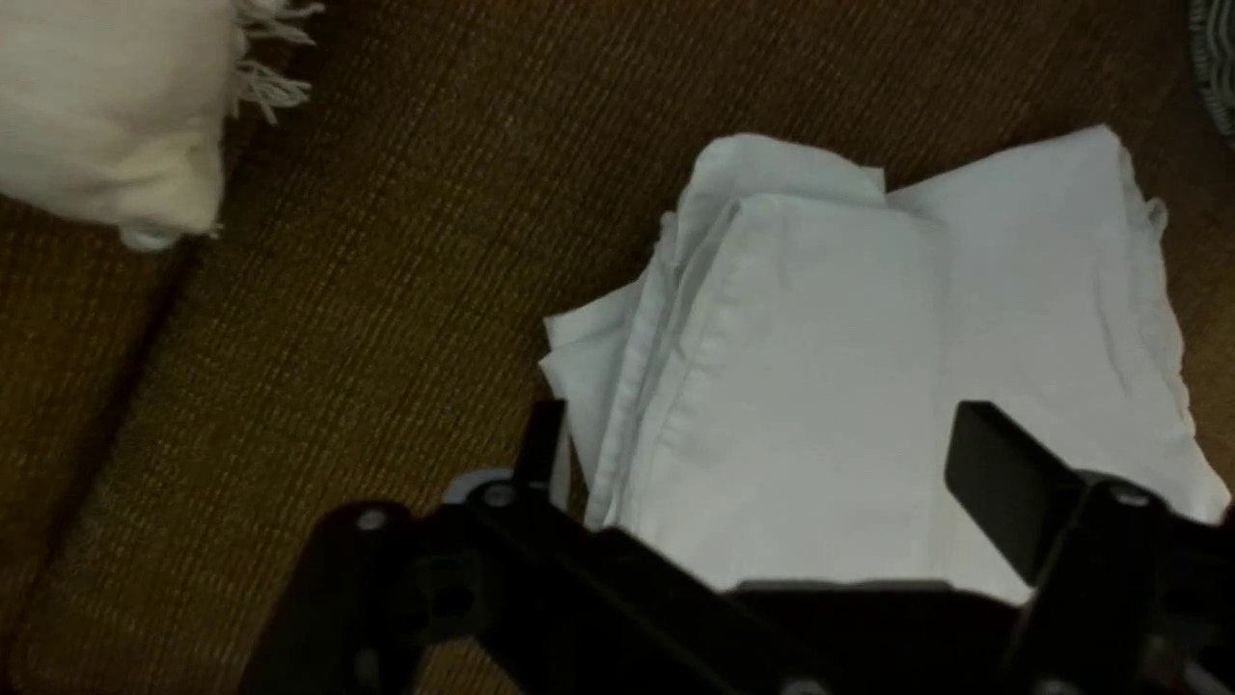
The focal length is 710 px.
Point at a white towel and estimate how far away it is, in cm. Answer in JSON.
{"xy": [837, 307], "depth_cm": 23.4}
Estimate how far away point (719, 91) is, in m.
0.251
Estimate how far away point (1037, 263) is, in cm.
27.4
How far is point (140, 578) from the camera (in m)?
0.262
